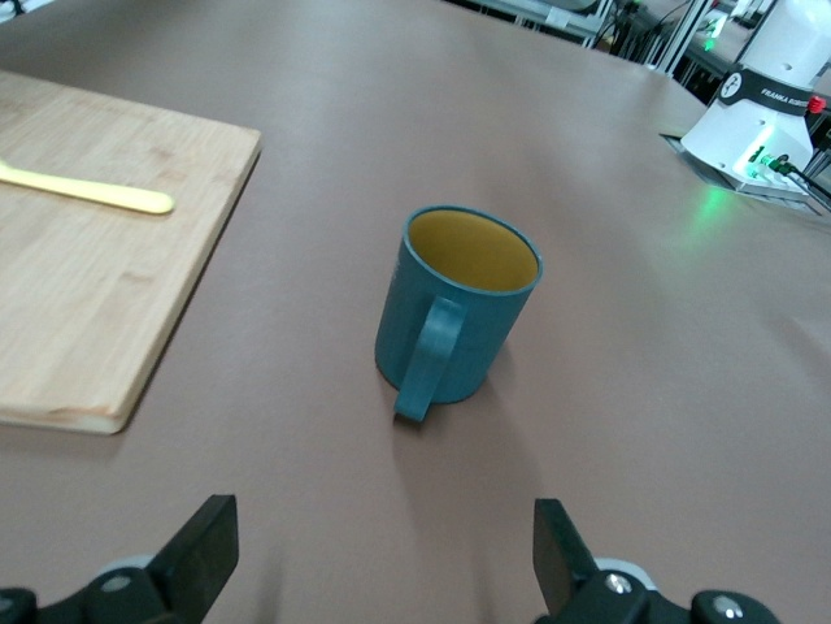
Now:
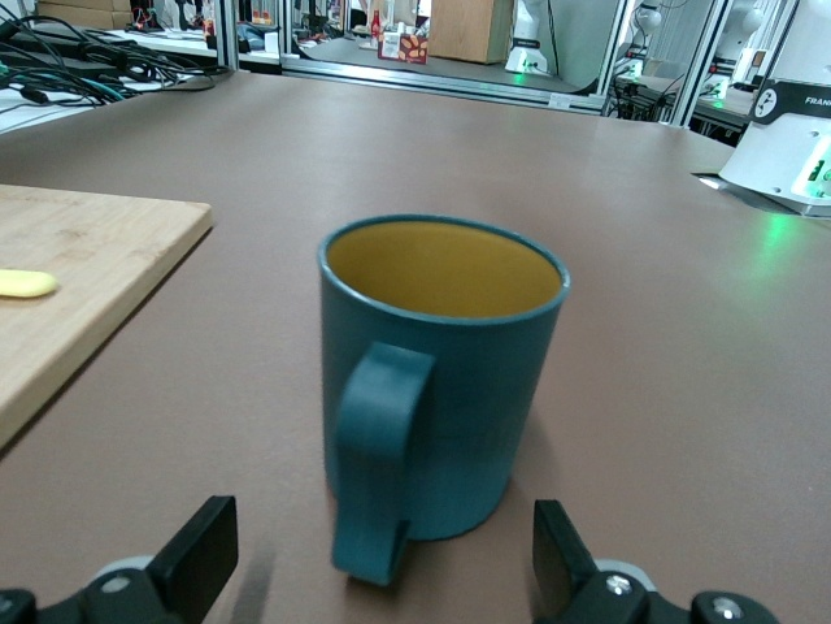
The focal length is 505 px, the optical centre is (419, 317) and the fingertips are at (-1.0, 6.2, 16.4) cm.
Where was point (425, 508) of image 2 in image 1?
[442, 386]
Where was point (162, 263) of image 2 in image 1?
[236, 187]
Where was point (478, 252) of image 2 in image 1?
[489, 237]
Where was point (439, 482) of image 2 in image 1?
[453, 372]
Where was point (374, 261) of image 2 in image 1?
[433, 240]
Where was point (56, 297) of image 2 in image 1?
[175, 214]
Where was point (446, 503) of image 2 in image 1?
[453, 385]
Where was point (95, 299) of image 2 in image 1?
[203, 218]
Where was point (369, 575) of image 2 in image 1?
[414, 414]
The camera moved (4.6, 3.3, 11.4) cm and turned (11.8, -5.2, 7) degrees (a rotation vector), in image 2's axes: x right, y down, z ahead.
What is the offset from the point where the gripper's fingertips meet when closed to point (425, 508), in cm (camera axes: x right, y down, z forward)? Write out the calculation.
Same point in image 1: (442, 386)
Lens distortion: small
Corrected for the turn = (442, 386) rotated by (-11.8, 5.2, -7) degrees = (506, 491)
Shift in x = 506 − 425 = 81 px
Pixels from centre = 506 − 419 = 87 px
Depth = (focal length × move right − pixels from centre × move ahead) ÷ shift = (505 × 4.6 − 87 × 11.4) ÷ 81 = (2323 − 991.8) ÷ 81 = 1331.2 ÷ 81 = 16.4 cm
Right of the camera = (x − centre x) × depth ÷ focal length = (425 − 419) × 16.4 ÷ 505 = 0.2 cm
Down from the camera = (y − centre y) × depth ÷ focal length = (508 − 317) × 16.4 ÷ 505 = 6.2 cm
From the fingertips = (right, down, depth) − fingertips = (0.2, 6.2, 16.4) − (-1.0, 6.2, 16.4) = (1.2, 0.0, 0.0) cm
Between the fingers? yes
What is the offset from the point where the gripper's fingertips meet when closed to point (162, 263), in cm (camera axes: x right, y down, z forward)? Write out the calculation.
Same point in image 1: (236, 187)
Lens distortion: small
Corrected for the turn = (236, 187) rotated by (-11.8, 5.2, -7) degrees = (283, 315)
Shift in x = 283 − 162 = 121 px
Pixels from centre = 283 − 419 = -136 px
Depth = (focal length × move right − pixels from centre × move ahead) ÷ shift = (505 × 4.6 − (-136) × 11.4) ÷ 121 = (2323 − (-1550.4)) ÷ 121 = 3873.4 ÷ 121 = 32.0 cm
Right of the camera = (x − centre x) × depth ÷ focal length = (162 − 419) × 32.0 ÷ 505 = -16.3 cm
Down from the camera = (y − centre y) × depth ÷ focal length = (263 − 317) × 32.0 ÷ 505 = -3.4 cm
From the fingertips = (right, down, depth) − fingertips = (-16.3, -3.4, 32.0) − (-1.0, 6.2, 16.4) = (-15.3, -9.6, 15.6) cm
Between the fingers? no
